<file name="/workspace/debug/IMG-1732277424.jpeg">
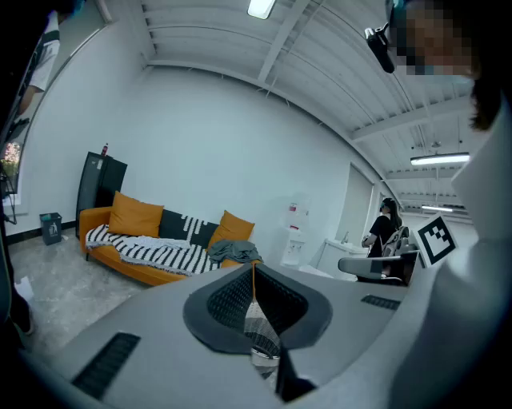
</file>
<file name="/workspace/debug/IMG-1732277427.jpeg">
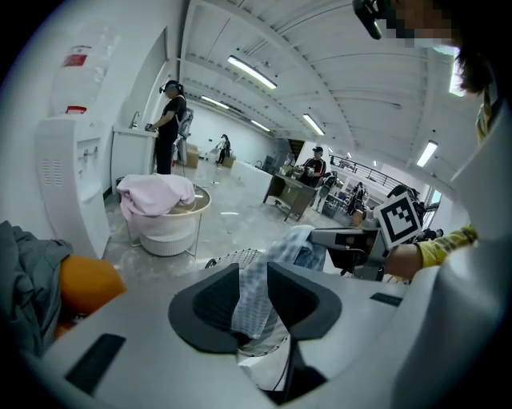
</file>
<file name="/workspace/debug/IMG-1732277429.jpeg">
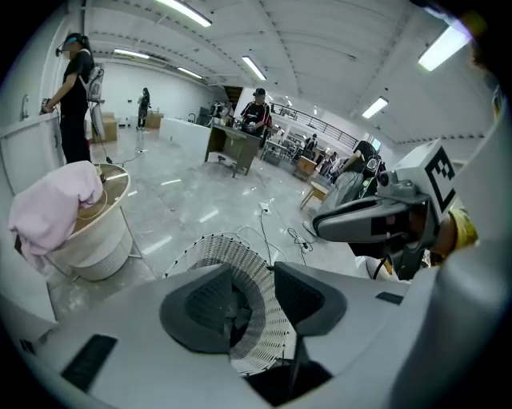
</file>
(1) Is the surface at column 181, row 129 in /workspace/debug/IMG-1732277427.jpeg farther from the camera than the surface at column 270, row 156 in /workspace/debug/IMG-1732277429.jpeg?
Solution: no
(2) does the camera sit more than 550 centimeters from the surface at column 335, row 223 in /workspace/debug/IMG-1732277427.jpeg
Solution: no
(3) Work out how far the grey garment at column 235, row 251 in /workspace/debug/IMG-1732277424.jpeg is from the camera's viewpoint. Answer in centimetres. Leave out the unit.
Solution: 103
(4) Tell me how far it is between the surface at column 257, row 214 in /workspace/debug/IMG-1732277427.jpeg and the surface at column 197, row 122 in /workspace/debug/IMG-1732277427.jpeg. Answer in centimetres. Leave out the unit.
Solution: 498
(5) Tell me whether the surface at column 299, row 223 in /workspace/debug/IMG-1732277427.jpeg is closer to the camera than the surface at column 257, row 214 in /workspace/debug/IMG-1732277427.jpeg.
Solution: no
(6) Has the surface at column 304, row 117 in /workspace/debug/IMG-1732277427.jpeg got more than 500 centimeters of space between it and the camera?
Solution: no
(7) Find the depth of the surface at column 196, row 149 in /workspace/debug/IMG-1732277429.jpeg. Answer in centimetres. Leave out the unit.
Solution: 244
